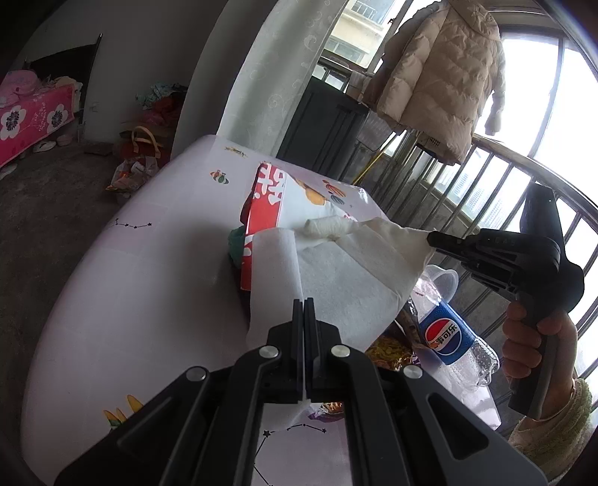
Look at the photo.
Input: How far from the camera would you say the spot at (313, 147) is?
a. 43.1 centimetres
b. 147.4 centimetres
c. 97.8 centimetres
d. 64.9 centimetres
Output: c
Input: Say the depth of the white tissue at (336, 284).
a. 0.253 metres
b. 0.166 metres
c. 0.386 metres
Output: b
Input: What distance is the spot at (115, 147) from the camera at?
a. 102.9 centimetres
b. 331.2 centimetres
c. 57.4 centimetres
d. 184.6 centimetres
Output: a
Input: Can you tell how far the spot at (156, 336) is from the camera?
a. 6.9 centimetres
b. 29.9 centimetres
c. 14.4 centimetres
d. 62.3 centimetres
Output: c
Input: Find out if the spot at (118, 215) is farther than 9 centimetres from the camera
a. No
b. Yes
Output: b
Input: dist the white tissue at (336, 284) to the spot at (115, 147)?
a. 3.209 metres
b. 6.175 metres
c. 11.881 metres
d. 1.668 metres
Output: d
